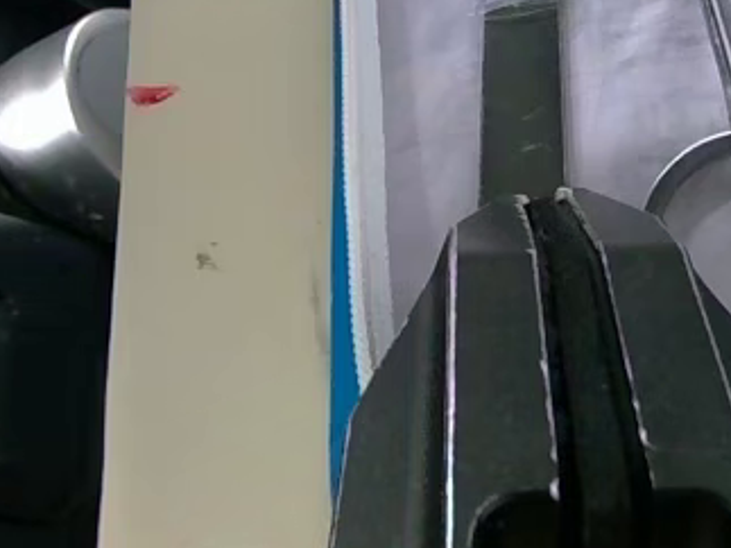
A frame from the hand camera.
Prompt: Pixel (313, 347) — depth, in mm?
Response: 113 mm.

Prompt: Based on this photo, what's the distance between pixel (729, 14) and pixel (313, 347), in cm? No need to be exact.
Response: 7 cm.

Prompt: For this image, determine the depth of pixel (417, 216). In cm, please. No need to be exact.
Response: 11 cm.

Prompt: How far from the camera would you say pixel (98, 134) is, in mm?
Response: 302 mm.

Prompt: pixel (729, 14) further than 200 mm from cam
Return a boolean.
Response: False

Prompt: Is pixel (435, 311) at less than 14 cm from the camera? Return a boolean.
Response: True

